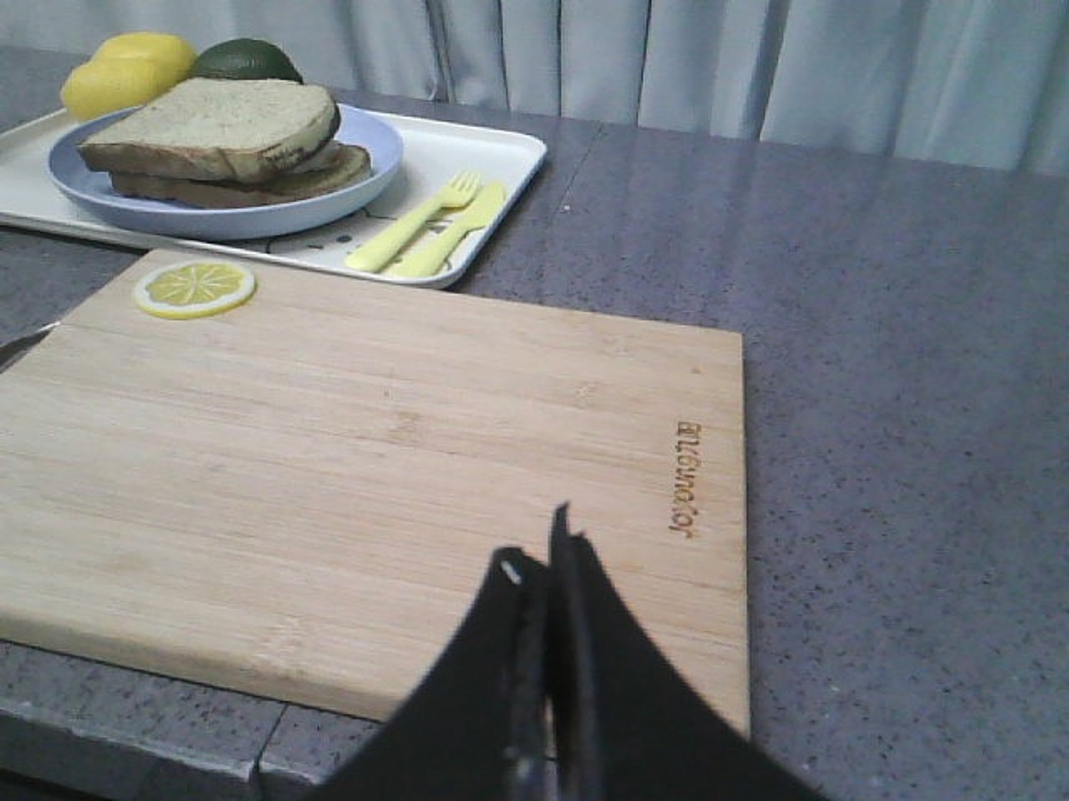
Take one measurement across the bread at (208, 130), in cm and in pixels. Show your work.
Real span ≈ 14.6 cm
Edge pixels: (106, 128), (333, 133)
Span in the image = sqrt((333 - 106)^2 + (133 - 128)^2) = 227 px
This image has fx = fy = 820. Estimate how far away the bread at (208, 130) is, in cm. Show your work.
Distance = focal length * real span / span in the image = 820 * 14.6 / 227 = 52.7 cm
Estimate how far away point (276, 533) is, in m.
0.296
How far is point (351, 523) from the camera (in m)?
0.302
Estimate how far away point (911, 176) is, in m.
0.682
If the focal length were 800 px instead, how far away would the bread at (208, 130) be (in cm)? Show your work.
Distance = focal length * real span / span in the image = 800 * 14.6 / 227 = 51.5 cm
